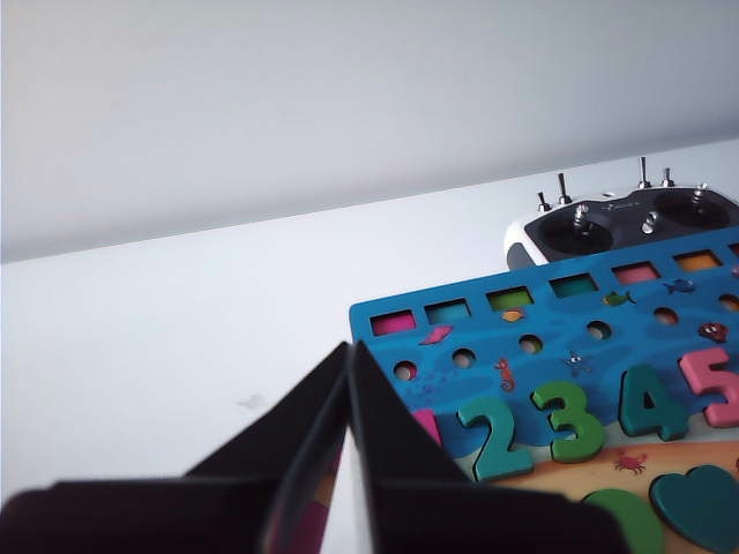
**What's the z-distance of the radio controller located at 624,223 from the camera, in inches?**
14.6

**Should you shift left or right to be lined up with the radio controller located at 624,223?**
right

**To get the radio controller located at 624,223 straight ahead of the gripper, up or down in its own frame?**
down

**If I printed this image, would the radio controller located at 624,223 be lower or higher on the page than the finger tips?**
higher

